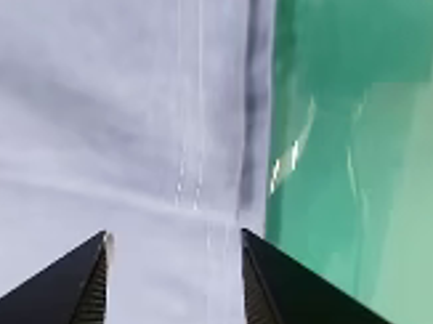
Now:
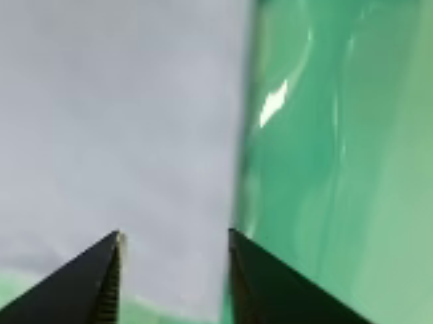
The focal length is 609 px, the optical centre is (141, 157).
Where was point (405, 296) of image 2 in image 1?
out of view
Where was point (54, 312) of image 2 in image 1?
on the gripper
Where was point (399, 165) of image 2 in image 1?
out of view
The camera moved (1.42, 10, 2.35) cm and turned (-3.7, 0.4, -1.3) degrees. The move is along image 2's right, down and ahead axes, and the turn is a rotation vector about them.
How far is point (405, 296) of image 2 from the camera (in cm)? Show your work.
Match in image 1: out of view, so can't triangulate
Depth ≈ 29.4 cm
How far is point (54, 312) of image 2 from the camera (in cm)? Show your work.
Match in image 1: it moves with the camera, so can't triangulate
Depth ≈ 11.8 cm
